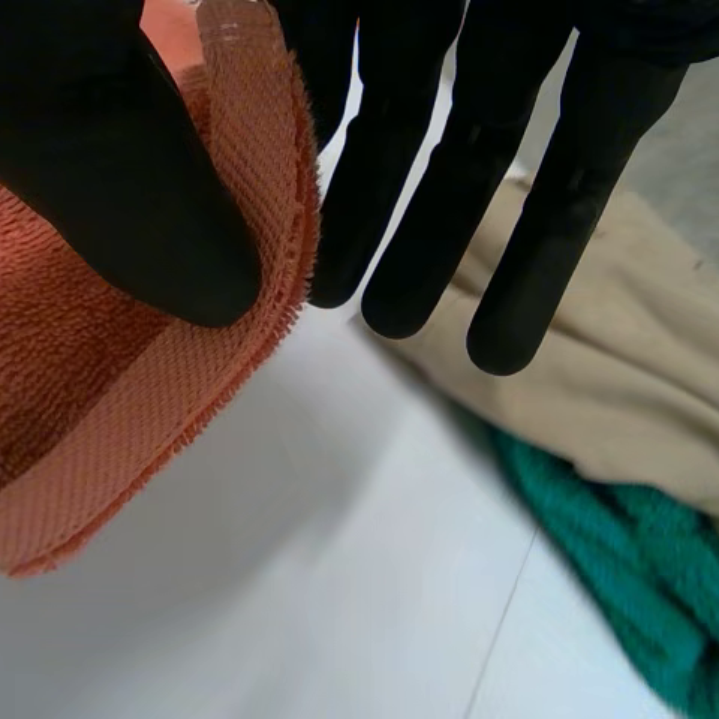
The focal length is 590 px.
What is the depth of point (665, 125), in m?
0.53
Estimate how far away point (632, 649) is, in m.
0.26
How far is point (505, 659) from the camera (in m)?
0.23
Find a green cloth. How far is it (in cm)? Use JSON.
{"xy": [641, 586], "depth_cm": 24.8}
